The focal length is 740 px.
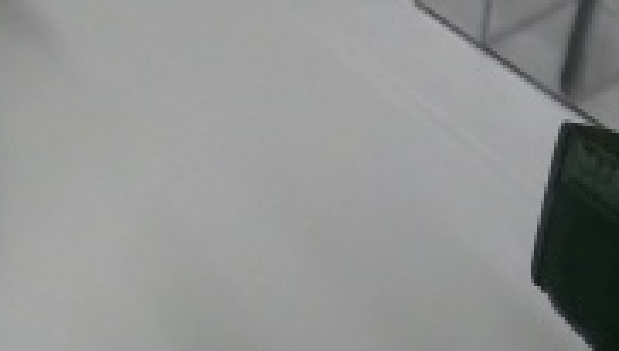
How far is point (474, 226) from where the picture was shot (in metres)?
0.24

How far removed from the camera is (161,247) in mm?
240

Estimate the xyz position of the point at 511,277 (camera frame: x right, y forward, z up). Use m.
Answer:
(0.058, 0.230, -0.029)

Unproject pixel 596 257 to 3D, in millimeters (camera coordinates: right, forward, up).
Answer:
(32, 91, -9)

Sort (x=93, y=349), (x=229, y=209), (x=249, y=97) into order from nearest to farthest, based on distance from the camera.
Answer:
1. (x=93, y=349)
2. (x=229, y=209)
3. (x=249, y=97)

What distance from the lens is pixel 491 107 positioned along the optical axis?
27.7 cm

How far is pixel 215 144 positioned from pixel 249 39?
6.1 centimetres

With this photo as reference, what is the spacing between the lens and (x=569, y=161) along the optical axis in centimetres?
9.5

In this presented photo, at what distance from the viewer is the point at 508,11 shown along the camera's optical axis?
0.28 meters

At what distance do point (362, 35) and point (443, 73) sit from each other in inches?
1.51

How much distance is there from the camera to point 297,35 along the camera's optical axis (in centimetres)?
30.9

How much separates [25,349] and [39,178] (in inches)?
2.70

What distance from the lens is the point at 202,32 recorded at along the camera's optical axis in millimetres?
313

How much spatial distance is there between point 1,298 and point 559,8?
0.671 ft

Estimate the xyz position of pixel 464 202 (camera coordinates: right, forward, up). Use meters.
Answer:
(0.048, 0.249, -0.008)

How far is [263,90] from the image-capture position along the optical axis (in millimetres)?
288

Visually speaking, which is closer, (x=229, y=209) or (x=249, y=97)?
(x=229, y=209)

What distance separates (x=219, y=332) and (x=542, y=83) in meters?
0.15

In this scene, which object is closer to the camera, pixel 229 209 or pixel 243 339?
pixel 243 339

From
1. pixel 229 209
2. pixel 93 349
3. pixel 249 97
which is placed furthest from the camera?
pixel 249 97

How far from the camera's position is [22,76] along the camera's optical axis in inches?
11.76

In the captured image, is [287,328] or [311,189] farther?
[311,189]

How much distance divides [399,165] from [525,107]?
0.05m
